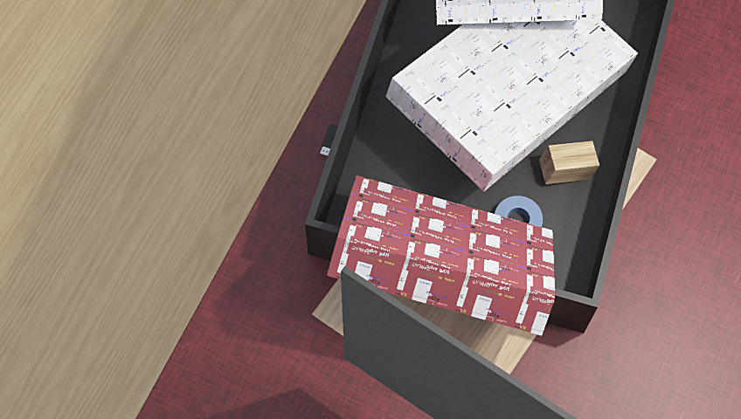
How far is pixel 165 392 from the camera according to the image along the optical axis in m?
1.858

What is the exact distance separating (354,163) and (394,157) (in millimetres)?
59

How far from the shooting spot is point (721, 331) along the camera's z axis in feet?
6.215

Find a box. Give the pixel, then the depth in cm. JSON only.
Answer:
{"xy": [447, 255], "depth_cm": 174.6}

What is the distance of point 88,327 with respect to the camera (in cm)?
269.0

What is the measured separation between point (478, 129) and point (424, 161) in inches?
6.05

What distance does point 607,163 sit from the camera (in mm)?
1983

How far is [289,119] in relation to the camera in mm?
2859

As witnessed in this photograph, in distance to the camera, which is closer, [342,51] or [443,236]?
[443,236]

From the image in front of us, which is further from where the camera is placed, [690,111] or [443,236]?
[690,111]

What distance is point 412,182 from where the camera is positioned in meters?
1.970

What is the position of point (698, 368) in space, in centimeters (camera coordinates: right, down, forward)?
(44.9, 21.8, 187.5)

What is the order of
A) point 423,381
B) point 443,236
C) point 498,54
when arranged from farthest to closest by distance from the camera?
point 498,54, point 443,236, point 423,381

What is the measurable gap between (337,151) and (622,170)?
0.395 metres

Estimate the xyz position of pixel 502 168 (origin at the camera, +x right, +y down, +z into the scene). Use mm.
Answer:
(178, -55, 1845)

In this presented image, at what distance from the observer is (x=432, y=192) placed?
196.5 cm

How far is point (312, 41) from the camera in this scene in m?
2.927

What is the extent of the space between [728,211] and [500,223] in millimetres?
344
